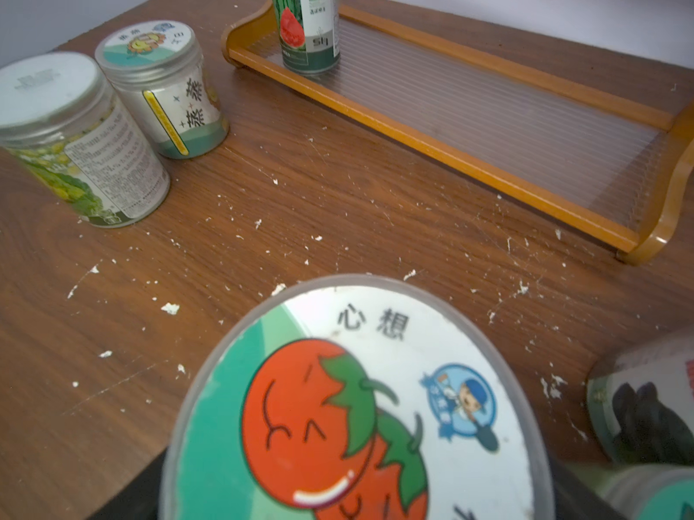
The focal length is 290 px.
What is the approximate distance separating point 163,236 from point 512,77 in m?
0.427

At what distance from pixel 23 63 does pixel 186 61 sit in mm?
110

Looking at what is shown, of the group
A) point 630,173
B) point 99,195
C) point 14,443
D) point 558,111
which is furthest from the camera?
point 558,111

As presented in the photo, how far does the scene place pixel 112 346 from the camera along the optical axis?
21.2 centimetres

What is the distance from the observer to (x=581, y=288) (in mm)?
234

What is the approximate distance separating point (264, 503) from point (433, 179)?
0.947ft

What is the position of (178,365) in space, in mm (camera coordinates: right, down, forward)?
(-121, 71, 205)

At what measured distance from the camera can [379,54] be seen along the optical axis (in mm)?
401

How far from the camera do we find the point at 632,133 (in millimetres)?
316

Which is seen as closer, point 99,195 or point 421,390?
point 421,390

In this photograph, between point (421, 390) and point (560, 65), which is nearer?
point (421, 390)

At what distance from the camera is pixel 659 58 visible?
0.411m

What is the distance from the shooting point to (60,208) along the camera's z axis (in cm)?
28.0

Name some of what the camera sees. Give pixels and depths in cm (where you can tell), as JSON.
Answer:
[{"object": "tomato-lid jar", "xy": [362, 405]}, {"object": "sunflower-lid jar", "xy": [163, 86], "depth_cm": 25.2}]

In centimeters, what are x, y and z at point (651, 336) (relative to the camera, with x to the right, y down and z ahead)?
(22.0, 5.2, 21.4)

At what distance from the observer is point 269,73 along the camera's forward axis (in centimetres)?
35.4

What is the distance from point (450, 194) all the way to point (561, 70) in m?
0.283

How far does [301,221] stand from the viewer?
27.3 centimetres
